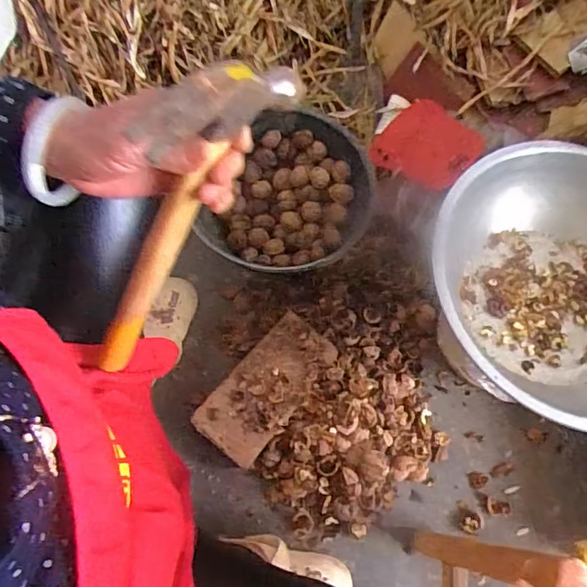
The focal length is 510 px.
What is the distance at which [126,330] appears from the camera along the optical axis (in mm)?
473

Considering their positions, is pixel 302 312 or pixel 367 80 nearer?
pixel 302 312

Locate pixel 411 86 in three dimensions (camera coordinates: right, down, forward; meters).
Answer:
(0.239, -0.420, 1.036)

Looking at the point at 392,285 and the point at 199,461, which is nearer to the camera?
the point at 199,461

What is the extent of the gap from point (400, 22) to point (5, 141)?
89.1cm

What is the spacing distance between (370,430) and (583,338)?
1.093ft

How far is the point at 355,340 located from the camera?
0.874 metres

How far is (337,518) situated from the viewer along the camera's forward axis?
30.62 inches

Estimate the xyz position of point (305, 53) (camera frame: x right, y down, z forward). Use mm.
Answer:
(24, -486, 1033)

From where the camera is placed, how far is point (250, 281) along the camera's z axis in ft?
3.055

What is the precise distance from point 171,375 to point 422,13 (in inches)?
32.83

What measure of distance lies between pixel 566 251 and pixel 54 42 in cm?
96.7

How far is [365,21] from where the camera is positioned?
1.047 metres

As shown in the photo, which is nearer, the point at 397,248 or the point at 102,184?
the point at 102,184

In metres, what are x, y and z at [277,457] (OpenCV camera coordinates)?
(-0.025, 0.257, 0.799)

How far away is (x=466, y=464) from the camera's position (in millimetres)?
844

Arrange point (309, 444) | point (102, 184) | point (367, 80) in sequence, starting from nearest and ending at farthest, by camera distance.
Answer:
point (102, 184) → point (309, 444) → point (367, 80)

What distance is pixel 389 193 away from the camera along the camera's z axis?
3.177ft

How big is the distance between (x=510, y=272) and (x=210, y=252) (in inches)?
20.16

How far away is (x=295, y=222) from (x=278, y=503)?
472 millimetres

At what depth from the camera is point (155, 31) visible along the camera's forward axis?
93.4 cm

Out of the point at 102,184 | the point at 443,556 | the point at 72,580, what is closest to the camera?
the point at 72,580

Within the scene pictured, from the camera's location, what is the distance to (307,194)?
2.977 feet
